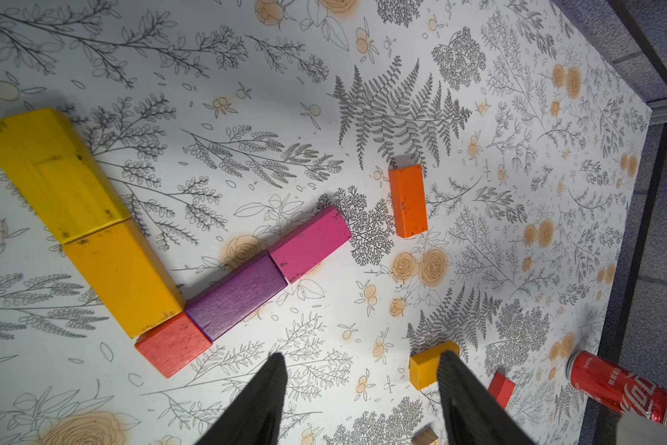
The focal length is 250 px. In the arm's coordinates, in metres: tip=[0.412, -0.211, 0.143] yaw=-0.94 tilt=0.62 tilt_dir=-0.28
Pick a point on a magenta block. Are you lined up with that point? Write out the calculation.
Magenta block: at (305, 247)
Going straight down, the gripper lands at: (289, 280)
Gap right in the image ≈ 0.012 m
Gap up in the image ≈ 0.022 m
Image right, in the arm's axes = (cos(yaw), sin(yaw)) = (cos(-0.94), sin(-0.94)) = (0.590, -0.808)
Image up, in the arm's axes = (-sin(yaw), cos(yaw)) = (0.808, 0.590)
Move = gap right × image right + gap up × image up = 0.012 × (0.590, -0.808) + 0.022 × (0.808, 0.590) = (0.025, 0.003) m
Target = tip + move = (0.412, -0.211) + (0.025, 0.003) = (0.437, -0.208) m
Length of the move = √(0.025² + 0.003²) = 0.025 m
Lined up (within 0.02 m)? 0.025 ≥ 0.02, so no
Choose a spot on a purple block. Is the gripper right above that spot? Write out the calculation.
Purple block: at (250, 284)
Going straight down, the gripper lands at: (289, 280)
Gap right in the image ≈ -0.027 m
Gap up in the image ≈ 0.000 m
Image right, in the arm's axes = (cos(yaw), sin(yaw)) = (cos(-0.94), sin(-0.94)) = (0.590, -0.808)
Image up, in the arm's axes = (-sin(yaw), cos(yaw)) = (0.808, 0.590)
Move = gap right × image right + gap up × image up = -0.027 × (0.590, -0.808) + 0.000 × (0.808, 0.590) = (-0.016, 0.022) m
Target = tip + move = (0.412, -0.211) + (-0.016, 0.022) = (0.396, -0.189) m
Length of the move = √((-0.016)² + 0.022²) = 0.027 m
Lined up (within 0.02 m)? 0.027 ≥ 0.02, so no
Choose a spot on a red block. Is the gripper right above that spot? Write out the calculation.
Red block: at (171, 345)
Going straight down, the gripper lands at: (289, 280)
Gap right in the image ≈ -0.074 m
Gap up in the image ≈ -0.029 m
Image right, in the arm's axes = (cos(yaw), sin(yaw)) = (cos(-0.94), sin(-0.94)) = (0.590, -0.808)
Image up, in the arm's axes = (-sin(yaw), cos(yaw)) = (0.808, 0.590)
Move = gap right × image right + gap up × image up = -0.074 × (0.590, -0.808) + (-0.029) × (0.808, 0.590) = (-0.067, 0.043) m
Target = tip + move = (0.412, -0.211) + (-0.067, 0.043) = (0.345, -0.168) m
Length of the move = √((-0.067)² + 0.043²) = 0.080 m
Lined up (within 0.02 m)? 0.080 ≥ 0.02, so no
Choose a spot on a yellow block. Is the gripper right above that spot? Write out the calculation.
Yellow block: at (115, 258)
Going straight down, the gripper lands at: (289, 280)
Gap right in the image ≈ -0.097 m
Gap up in the image ≈ 0.027 m
Image right, in the arm's axes = (cos(yaw), sin(yaw)) = (cos(-0.94), sin(-0.94)) = (0.590, -0.808)
Image up, in the arm's axes = (-sin(yaw), cos(yaw)) = (0.808, 0.590)
Move = gap right × image right + gap up × image up = -0.097 × (0.590, -0.808) + 0.027 × (0.808, 0.590) = (-0.035, 0.094) m
Target = tip + move = (0.412, -0.211) + (-0.035, 0.094) = (0.377, -0.117) m
Length of the move = √((-0.035)² + 0.094²) = 0.100 m
Lined up (within 0.02 m)? 0.100 ≥ 0.02, so no
